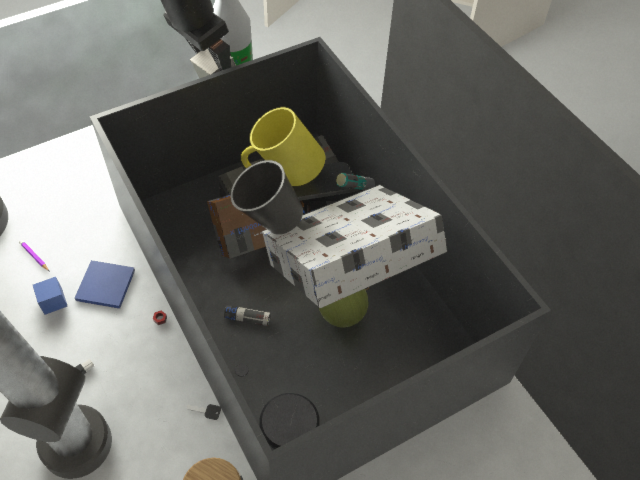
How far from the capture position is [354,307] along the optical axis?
1083mm

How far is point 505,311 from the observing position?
39.45 inches

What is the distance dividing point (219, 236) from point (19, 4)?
1.920 metres

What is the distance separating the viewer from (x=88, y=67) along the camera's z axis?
1509mm

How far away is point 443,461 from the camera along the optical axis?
102.1cm

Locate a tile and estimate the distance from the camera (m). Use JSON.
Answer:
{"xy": [105, 284], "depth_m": 1.168}

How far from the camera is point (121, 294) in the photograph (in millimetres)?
1158

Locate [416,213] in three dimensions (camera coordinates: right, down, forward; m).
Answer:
(0.136, -0.037, 1.018)

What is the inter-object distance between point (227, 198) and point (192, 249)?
13.2 centimetres

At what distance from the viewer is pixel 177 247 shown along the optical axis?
4.005 feet

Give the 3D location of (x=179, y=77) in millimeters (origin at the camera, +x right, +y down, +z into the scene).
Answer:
(-322, -373, 1657)

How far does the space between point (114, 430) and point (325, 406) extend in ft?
1.003

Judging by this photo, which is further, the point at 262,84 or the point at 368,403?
the point at 262,84

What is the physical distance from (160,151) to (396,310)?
47.3 centimetres

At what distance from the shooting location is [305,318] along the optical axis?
1.147 m

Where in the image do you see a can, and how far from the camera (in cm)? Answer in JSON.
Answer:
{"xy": [287, 418], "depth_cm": 101.4}

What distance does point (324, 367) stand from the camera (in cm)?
109.8

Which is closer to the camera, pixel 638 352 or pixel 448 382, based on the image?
pixel 448 382

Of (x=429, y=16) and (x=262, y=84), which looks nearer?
(x=262, y=84)
